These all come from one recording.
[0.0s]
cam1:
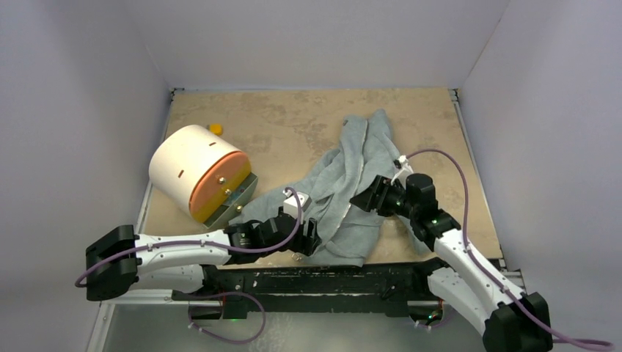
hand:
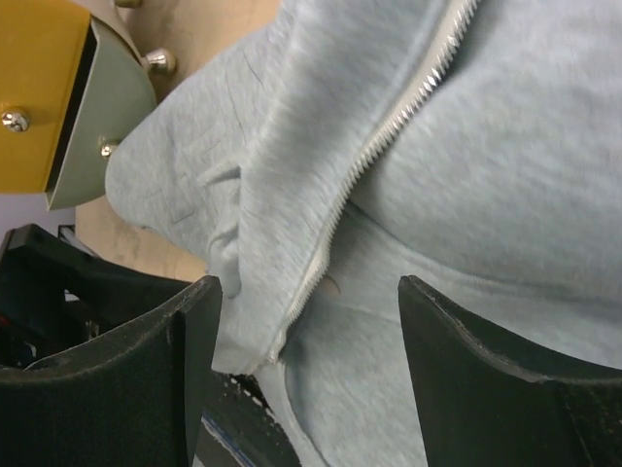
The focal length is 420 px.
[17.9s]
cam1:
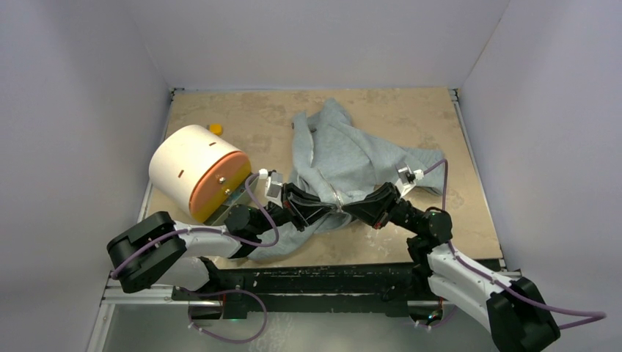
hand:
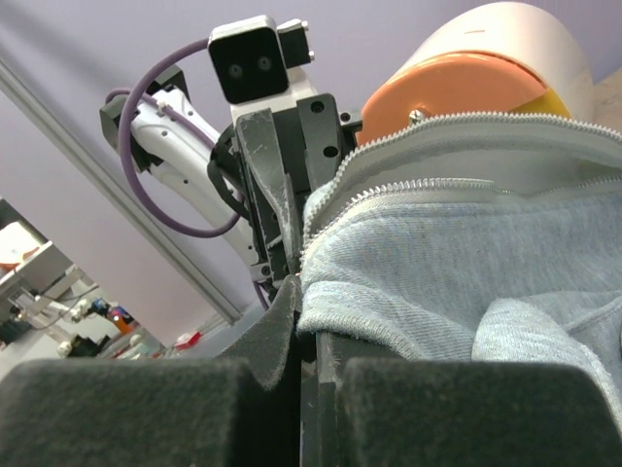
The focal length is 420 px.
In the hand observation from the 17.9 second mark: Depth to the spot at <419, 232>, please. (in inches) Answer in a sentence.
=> The depth is 5.2 inches.
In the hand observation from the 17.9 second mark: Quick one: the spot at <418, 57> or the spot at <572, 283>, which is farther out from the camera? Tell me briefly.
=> The spot at <418, 57>.
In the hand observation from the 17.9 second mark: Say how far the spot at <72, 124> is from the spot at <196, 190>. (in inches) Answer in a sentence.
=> It's about 18.5 inches.
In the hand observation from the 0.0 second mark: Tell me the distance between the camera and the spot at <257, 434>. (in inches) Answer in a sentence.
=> The spot at <257, 434> sits about 14.2 inches away.
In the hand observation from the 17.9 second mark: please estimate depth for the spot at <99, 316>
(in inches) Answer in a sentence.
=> The spot at <99, 316> sits about 62.3 inches away.
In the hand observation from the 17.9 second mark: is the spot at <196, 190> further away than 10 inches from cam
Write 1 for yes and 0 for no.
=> 1
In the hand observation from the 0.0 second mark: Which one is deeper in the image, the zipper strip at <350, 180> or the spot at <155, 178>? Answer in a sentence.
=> The spot at <155, 178>, it's more distant.
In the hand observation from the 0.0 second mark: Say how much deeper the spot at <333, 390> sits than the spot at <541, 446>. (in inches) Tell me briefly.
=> By about 7.7 inches.
